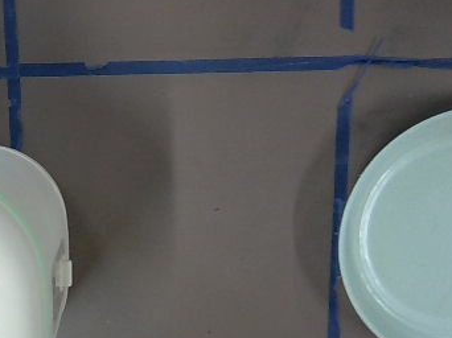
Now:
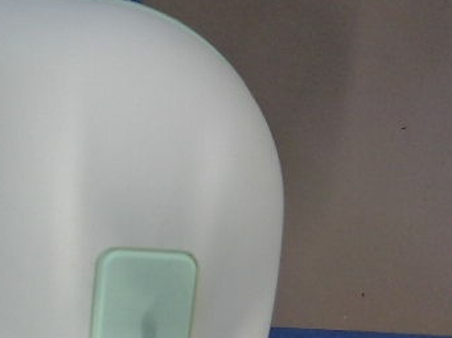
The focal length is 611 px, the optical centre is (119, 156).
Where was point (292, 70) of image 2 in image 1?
[131, 175]
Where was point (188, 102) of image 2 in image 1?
out of view
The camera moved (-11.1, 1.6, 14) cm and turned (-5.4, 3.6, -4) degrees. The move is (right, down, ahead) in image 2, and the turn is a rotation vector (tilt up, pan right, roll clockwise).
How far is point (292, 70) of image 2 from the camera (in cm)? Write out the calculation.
Match in image 1: (131, 175)
Lens distortion: small
With the camera's turn undone = (131, 175) rotated by (5.4, -3.6, 4) degrees = (93, 117)
Parallax in x = 93 - 292 = -199 px
Pixels from centre = 93 - 119 = -26 px
Depth = (focal length * move right - pixels from centre * move ahead) / parallax = (611 * (-11.1) - (-26) * 14) / (-199) = (-6782.1 - (-364)) / (-199) = -6418.1 / (-199) = 32.3 cm
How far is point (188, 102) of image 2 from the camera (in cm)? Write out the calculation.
Match in image 1: out of view, so can't triangulate
Depth by eye ≈ 15.3 cm
